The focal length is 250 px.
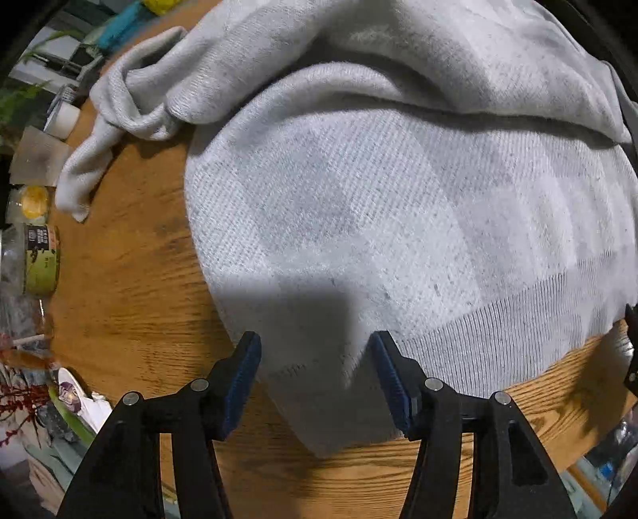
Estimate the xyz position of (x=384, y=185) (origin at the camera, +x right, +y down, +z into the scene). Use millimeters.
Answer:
(30, -37, 96)

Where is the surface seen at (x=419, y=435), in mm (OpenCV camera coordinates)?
(32, 50, 58)

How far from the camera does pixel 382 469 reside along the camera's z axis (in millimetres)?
105

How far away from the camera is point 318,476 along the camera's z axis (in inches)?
4.45

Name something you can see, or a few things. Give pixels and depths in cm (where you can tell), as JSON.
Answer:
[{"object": "green-labelled can", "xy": [42, 259]}, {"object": "light grey knit sweater", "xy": [398, 207], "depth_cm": 9.6}, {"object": "yellow-lidded jar", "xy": [34, 199]}, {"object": "wooden table", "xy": [131, 287]}, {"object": "white cup", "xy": [62, 115]}]

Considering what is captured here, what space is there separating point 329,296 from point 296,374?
42 millimetres

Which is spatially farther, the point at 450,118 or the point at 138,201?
the point at 138,201

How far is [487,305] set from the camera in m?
0.093

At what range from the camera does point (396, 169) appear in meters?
0.094

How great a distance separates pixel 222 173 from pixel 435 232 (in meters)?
0.103

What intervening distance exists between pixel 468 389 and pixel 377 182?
0.110m

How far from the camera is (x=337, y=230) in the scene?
102 millimetres

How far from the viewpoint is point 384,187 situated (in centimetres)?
9.6

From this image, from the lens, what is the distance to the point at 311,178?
0.101m

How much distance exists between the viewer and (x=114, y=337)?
0.470 feet

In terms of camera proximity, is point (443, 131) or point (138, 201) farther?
point (138, 201)

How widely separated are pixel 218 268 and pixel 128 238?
9.5 cm
